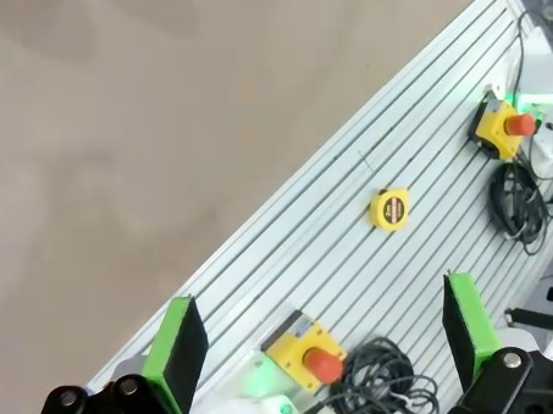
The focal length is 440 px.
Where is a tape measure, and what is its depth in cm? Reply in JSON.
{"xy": [390, 207], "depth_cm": 63.6}
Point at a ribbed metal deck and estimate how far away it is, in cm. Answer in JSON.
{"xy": [310, 254], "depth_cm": 59.8}
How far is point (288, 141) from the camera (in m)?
0.426
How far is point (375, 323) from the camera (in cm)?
65.5
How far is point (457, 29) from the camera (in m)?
0.728
